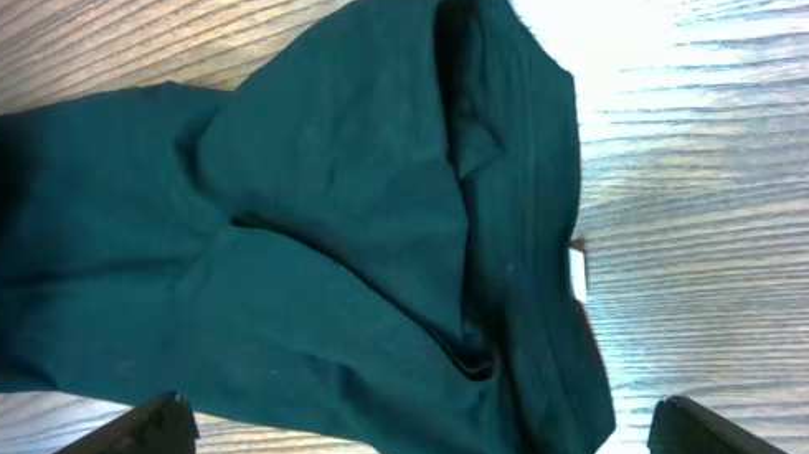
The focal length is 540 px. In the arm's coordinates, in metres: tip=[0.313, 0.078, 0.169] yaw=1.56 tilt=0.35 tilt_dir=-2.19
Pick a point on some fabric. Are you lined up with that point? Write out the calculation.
Fabric: pixel (269, 246)
Going straight down, the gripper lands at: (527, 222)
Offset right in the image ~ -0.137 m
Offset up in the image ~ -0.021 m
Image right, in the arm's axes = (cos(yaw), sin(yaw)) = (cos(1.56), sin(1.56)) = (0.011, 1.000)
Image up, in the arm's axes = (-sin(yaw), cos(yaw)) = (-1.000, 0.011)
Move = offset right * image right + offset up * image up = -0.137 * (0.011, 1.000) + (-0.021) * (-1.000, 0.011) = (0.019, -0.137) m
Target = tip + move = (0.313, 0.078) + (0.019, -0.137) = (0.332, -0.059) m
Distance to move = sqrt(0.019**2 + (-0.137)**2) = 0.138 m
Lined up (within 0.02 m)? 0.138 >= 0.02, so no
